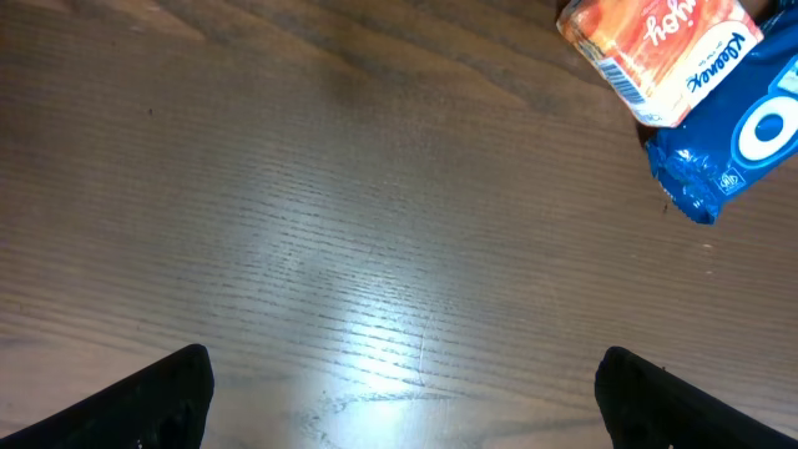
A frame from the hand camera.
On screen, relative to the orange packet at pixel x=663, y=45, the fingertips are lower.
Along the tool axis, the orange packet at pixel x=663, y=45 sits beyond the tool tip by 5 inches.
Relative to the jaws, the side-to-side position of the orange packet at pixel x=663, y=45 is 5 inches to the right.
